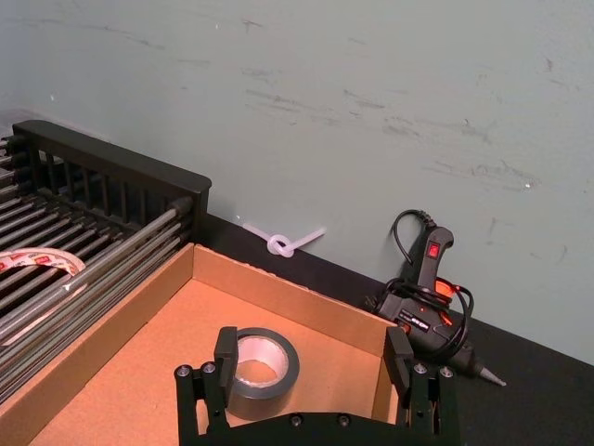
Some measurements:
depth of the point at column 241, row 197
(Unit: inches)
17
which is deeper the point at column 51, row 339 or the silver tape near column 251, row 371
silver tape near column 251, row 371
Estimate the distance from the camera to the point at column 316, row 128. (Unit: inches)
14
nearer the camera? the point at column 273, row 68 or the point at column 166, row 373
point at column 166, row 373
